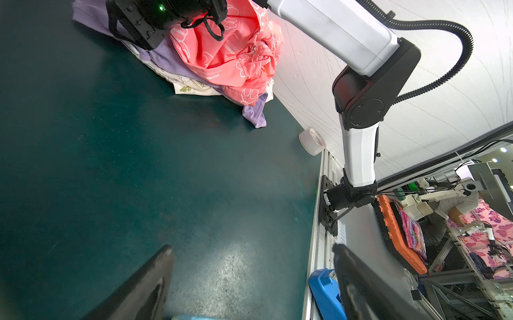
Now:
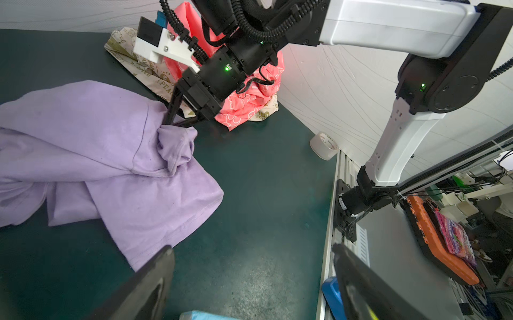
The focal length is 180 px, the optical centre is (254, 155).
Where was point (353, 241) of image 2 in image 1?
[335, 235]
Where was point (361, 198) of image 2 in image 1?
[345, 195]
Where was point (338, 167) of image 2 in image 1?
[322, 163]
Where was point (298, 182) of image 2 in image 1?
[288, 175]
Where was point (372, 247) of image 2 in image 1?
[349, 240]
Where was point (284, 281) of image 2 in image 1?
[275, 276]
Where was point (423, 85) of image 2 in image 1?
moved
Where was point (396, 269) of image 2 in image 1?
[367, 261]
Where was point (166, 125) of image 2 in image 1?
moved
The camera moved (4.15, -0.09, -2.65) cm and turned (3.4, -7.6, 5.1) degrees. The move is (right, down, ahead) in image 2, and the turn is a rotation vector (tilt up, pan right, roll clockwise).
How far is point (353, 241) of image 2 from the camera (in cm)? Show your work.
In image 1: (335, 235)
Lens distortion: small, but non-square pixels can throw off triangulation
Estimated depth ≈ 47.8 cm
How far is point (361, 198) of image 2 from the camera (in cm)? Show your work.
In image 1: (345, 195)
Lens distortion: small
With the camera's turn undone = (345, 195) rotated by (-3.4, 7.6, -5.1) degrees = (383, 200)
Parallax in x = 383 - 361 = 22 px
Pixels from centre = 383 - 254 = 129 px
Depth = (focal length · move right - pixels from centre · move ahead) / parallax = (180 · 4.15 - 129 · (-2.65)) / 22 = (747 - (-341.85)) / 22 = 1088.85 / 22 = 49.5 cm
